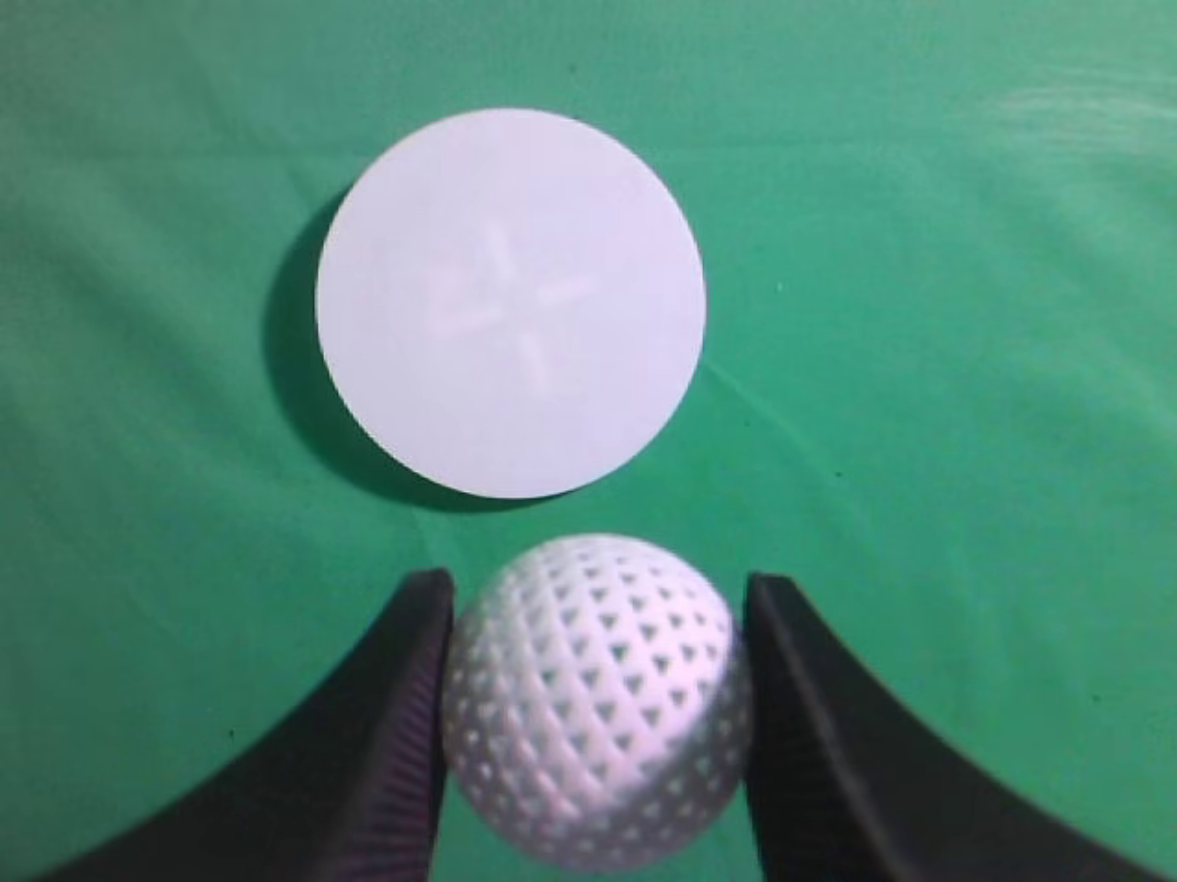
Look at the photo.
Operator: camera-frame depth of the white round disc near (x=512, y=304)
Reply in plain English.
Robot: Maybe 27.6 centimeters.
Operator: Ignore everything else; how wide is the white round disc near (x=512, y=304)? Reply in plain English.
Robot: Roughly 11.7 centimeters.
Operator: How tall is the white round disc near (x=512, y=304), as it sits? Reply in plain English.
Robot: I'd say 1.6 centimeters.
